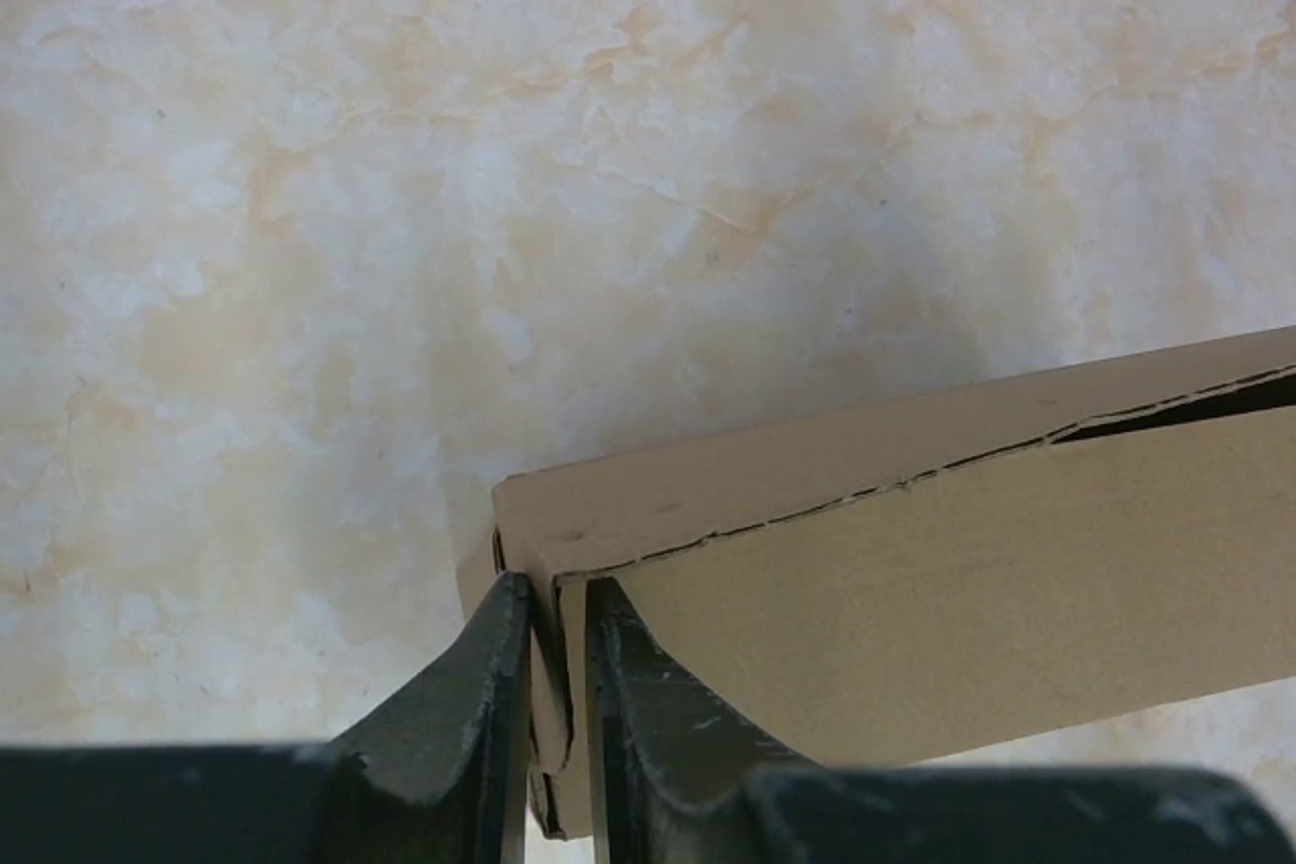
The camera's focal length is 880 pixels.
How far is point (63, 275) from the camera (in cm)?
33.1
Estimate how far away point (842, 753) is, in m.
0.177
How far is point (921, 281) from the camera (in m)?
0.394
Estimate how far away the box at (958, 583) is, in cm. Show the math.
Actual size ~ 7.4 cm
Edges: (920, 395), (991, 741)
Apparent size = sqrt((991 - 920)**2 + (741 - 395)**2) = 353 px
Depth = focal length * actual size / apparent size = 880 * 7.4 / 353 = 18.4 cm
